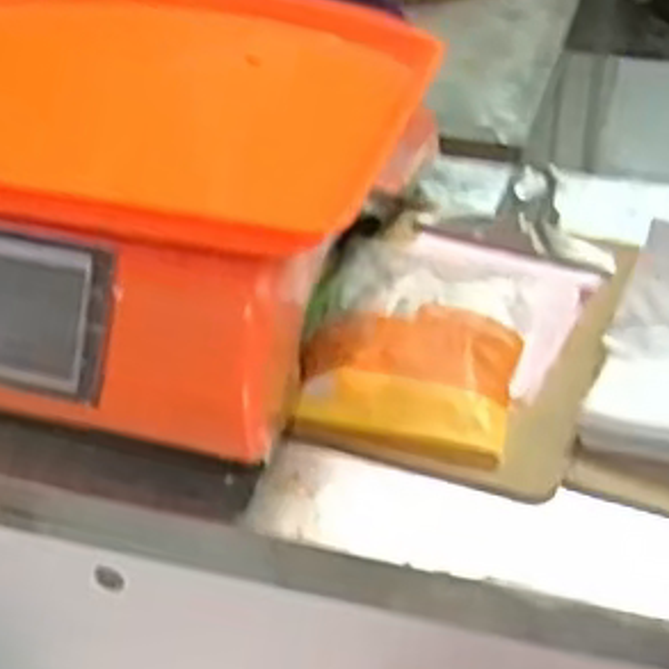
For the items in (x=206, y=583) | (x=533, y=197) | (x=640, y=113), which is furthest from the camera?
(x=640, y=113)

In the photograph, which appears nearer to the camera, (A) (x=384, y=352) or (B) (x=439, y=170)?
(A) (x=384, y=352)

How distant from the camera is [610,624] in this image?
50.9 centimetres

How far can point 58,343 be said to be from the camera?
558 millimetres

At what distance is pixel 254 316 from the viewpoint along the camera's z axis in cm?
52.8

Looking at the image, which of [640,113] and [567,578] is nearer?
[567,578]

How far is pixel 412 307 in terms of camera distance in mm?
626

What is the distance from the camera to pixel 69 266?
557 mm

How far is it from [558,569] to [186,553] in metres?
0.162

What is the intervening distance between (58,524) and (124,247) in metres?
0.134

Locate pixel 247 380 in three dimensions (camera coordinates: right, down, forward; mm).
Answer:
(-36, 19, 531)

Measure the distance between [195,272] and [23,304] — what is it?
84mm

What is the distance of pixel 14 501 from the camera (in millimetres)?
586

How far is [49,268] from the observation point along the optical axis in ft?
1.836

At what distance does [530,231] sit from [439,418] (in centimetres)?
16.6

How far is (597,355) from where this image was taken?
61.1 centimetres

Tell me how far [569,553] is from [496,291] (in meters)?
0.158

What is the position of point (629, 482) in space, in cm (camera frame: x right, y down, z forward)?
(12.7, 6.4, 55.6)

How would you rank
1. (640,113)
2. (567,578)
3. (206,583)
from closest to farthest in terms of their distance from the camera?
(567,578), (206,583), (640,113)

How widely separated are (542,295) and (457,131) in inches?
16.54

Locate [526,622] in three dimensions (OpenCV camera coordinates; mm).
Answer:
(77, 116, 515)

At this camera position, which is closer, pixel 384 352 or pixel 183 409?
pixel 183 409

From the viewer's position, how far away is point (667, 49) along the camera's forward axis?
2.831 meters
